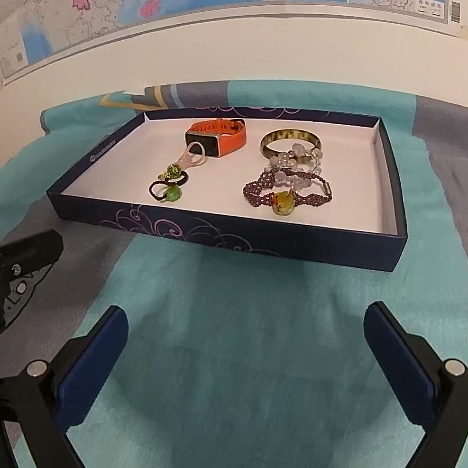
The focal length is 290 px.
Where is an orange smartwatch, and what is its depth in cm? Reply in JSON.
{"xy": [219, 139], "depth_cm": 27.6}
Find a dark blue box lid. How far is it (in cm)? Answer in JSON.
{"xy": [232, 243], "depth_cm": 19.1}
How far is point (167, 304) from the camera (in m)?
0.170
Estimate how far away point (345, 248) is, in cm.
16.5
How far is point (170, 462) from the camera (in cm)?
10.0
